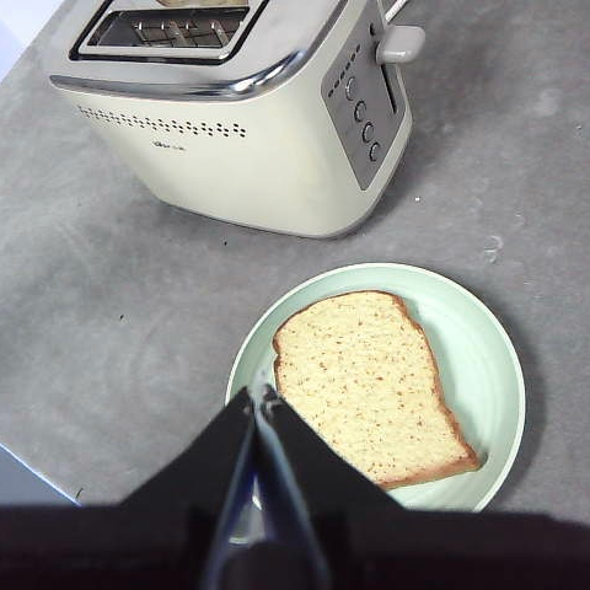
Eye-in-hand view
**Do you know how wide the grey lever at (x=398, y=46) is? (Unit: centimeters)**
Probably around 2.9 cm.

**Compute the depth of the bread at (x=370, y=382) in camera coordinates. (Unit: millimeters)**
I'd say 380 mm.

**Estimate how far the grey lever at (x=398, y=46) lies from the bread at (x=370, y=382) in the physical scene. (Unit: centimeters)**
About 22.7 cm apart.

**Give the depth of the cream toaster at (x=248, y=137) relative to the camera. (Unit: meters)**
Close to 0.364 m.

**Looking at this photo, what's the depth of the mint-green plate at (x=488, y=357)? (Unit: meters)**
I'd estimate 0.368 m.

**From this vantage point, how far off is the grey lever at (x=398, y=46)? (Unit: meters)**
Approximately 0.371 m.

